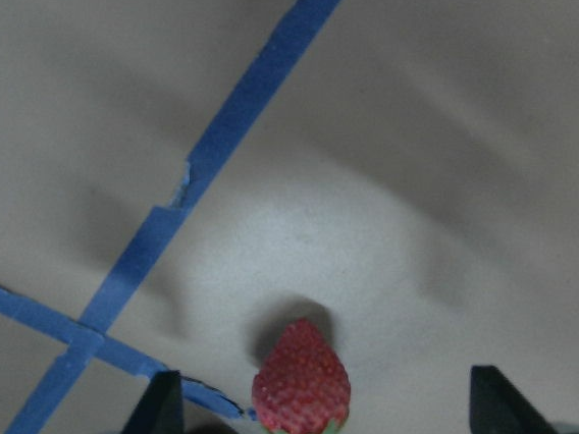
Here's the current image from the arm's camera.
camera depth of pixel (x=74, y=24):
11.6 cm
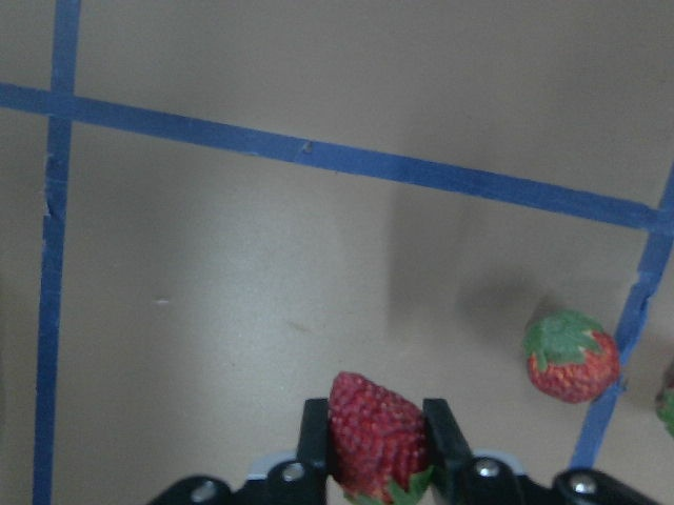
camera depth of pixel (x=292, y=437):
21.4 cm
